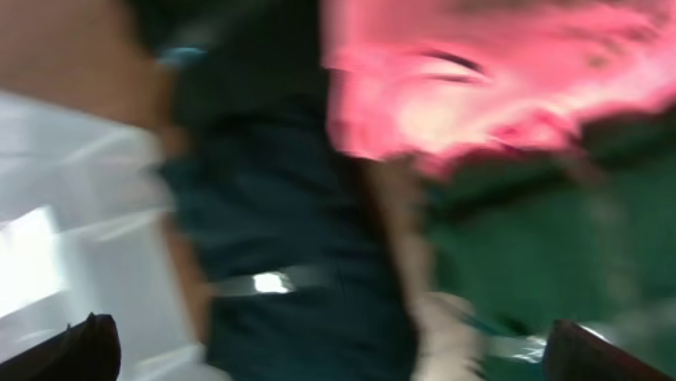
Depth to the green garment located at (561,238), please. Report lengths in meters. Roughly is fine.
Maybe 0.20m.
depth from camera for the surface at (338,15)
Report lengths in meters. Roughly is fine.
Maybe 0.23m.
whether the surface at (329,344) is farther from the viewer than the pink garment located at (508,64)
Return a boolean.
true
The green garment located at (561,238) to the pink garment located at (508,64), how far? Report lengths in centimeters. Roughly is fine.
Roughly 8cm.
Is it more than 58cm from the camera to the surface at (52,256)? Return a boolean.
false
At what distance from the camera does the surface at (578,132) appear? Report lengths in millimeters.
It's 215mm away.
